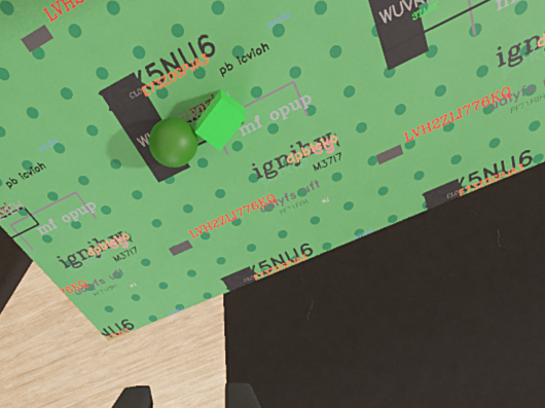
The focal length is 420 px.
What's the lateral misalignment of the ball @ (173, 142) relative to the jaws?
My estimate is 3.2 centimeters to the left.
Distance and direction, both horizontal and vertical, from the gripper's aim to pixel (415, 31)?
It needs 15.6 centimeters to the right and 5.2 centimeters up.
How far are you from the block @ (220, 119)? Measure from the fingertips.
25.7 centimeters away.
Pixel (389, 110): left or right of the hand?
Pretty sure it's right.
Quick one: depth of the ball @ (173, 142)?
Maybe 32.6 centimeters.
